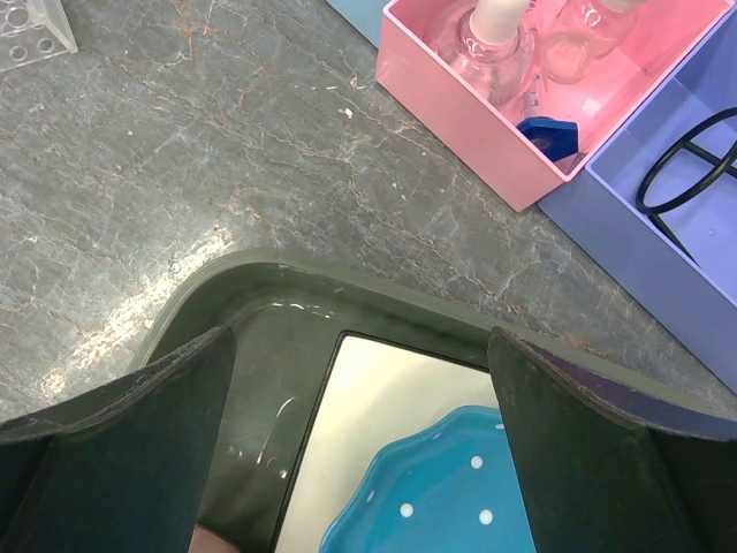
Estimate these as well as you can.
### Want the pink bin at x=671, y=25 closer to the image centre? Push it from which side, left or right?
[A] left [B] right
B

### Suppose I mirror this picture across its horizontal axis. Would the pink bin at x=671, y=25 then appear on the left or right?
[A] right [B] left
A

